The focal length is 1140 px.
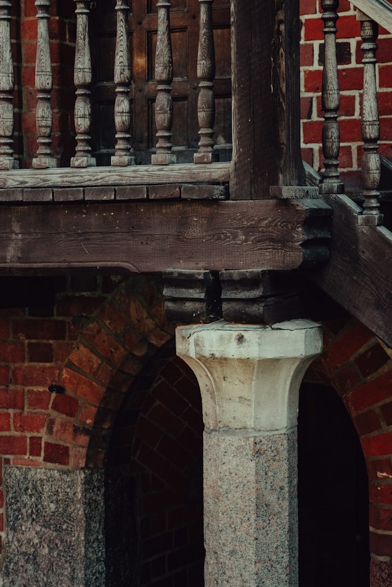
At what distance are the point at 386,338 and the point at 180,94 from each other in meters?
2.28

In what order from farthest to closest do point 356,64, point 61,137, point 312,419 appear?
point 312,419
point 61,137
point 356,64

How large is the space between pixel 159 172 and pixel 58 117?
2049mm

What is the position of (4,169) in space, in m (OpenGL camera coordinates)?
(-0.73, 0.48, -4.37)

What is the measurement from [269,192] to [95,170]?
0.69 metres

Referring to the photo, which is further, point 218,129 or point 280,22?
point 218,129

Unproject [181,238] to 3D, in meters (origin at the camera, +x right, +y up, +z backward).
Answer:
(-0.05, 0.20, -4.09)

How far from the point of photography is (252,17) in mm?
3910

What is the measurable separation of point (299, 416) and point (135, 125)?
87.5 inches

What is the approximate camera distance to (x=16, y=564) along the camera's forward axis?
20.0 ft

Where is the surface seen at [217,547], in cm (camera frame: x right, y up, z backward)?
(8, -91, -408)

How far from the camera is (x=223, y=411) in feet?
13.5

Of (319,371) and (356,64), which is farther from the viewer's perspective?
(319,371)

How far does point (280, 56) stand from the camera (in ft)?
12.8

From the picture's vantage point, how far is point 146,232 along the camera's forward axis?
4154 millimetres

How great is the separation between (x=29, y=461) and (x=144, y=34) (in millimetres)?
2337

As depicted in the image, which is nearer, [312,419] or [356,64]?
[356,64]

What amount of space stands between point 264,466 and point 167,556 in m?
2.71

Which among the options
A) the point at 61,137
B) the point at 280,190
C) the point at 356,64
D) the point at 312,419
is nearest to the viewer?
the point at 280,190

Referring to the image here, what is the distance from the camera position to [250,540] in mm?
4017

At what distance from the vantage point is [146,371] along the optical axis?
602 centimetres

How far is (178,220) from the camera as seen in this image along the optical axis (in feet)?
13.4

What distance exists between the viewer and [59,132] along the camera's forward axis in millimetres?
6026
